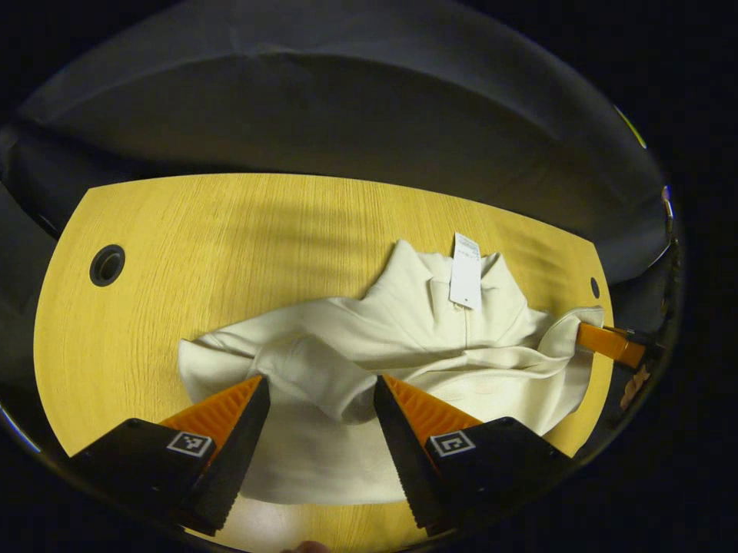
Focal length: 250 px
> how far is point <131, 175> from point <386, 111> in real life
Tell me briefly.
About 17.0 in, straight-line.
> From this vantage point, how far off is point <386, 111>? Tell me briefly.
I'd say 8.6 in.
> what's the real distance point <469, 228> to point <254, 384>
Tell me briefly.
15.2 in or so.
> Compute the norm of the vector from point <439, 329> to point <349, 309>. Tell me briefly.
About 4.6 in apart.
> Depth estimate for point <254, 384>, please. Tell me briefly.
Approximately 4.7 in.
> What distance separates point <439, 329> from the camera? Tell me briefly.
It's 10.9 in away.
